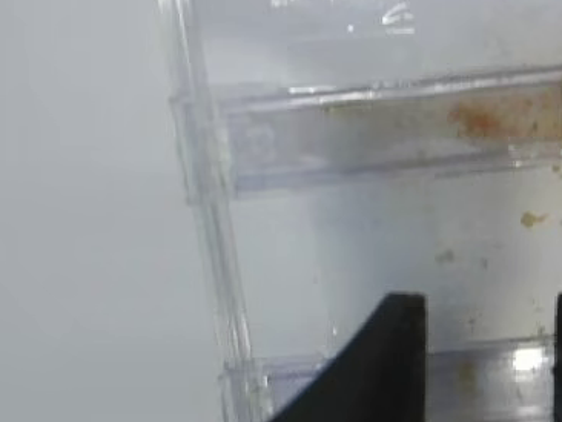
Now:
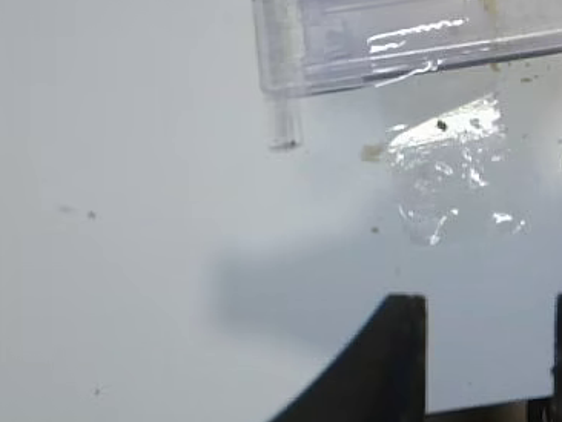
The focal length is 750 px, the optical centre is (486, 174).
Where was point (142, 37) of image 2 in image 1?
[108, 396]
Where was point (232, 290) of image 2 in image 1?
out of view
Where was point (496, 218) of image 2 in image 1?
out of view
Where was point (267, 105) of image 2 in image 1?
out of view
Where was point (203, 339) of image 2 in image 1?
out of view
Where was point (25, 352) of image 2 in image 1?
out of view
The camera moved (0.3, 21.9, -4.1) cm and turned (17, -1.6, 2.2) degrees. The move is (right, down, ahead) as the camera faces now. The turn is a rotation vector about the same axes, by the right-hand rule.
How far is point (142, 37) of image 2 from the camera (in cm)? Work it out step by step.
Same point in image 1: (108, 396)
Lens distortion: small
Without the rotation = (108, 396) rotated by (-17, 1.6, -2.2) degrees = (94, 682)
Disparity in y = 682 - 37 = 645 px
Pixels from centre = 682 - 174 = 508 px
Depth = (focal length * move down - pixels from centre * move ahead) / disparity = (750 * 21.9 - 508 * (-4.1)) / 645 = (16425 - (-2082.8)) / 645 = 18507.8 / 645 = 28.7 cm
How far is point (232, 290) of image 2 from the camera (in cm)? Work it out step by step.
Same point in image 1: out of view, so can't triangulate
Depth by eye ≈ 27.4 cm
